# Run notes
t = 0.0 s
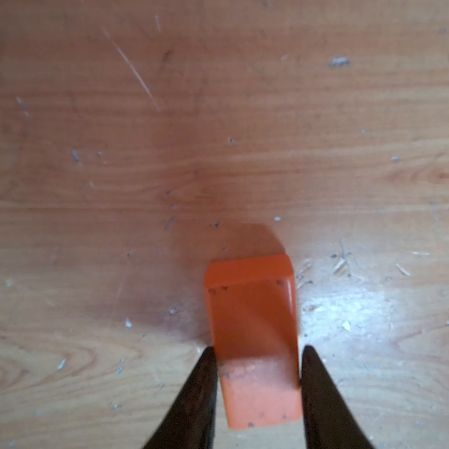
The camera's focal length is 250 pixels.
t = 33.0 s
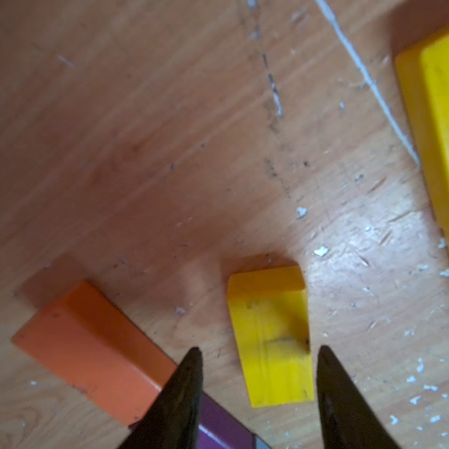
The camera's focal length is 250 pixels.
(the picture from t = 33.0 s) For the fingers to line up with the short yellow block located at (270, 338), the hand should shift 4 millimetres right.
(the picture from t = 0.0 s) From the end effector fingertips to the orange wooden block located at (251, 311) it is 26 millimetres.
